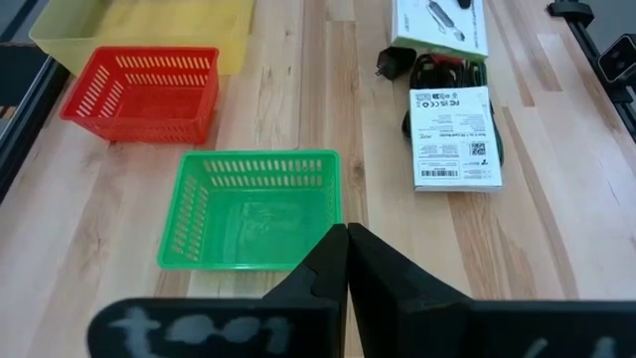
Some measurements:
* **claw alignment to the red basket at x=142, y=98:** 9.5 inches to the left, then 0.6 inches up
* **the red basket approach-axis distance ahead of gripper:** 13.0 inches
